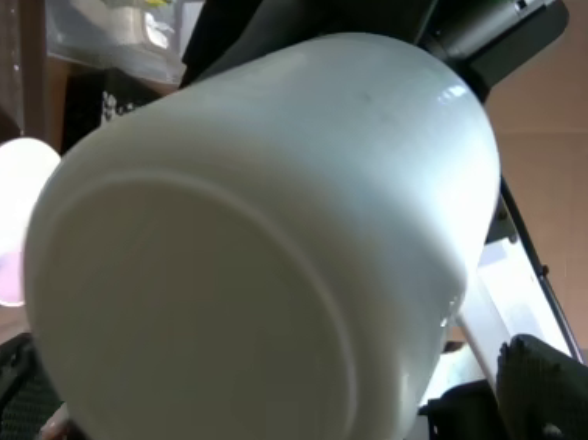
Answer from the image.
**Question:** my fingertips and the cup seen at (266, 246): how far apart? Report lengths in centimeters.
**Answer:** About 4.6 centimeters

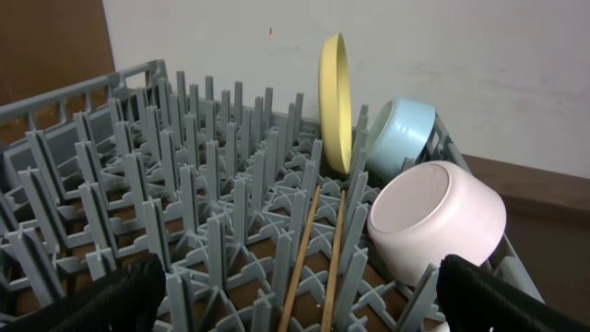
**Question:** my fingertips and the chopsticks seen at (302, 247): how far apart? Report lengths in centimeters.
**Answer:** About 20.9 centimeters

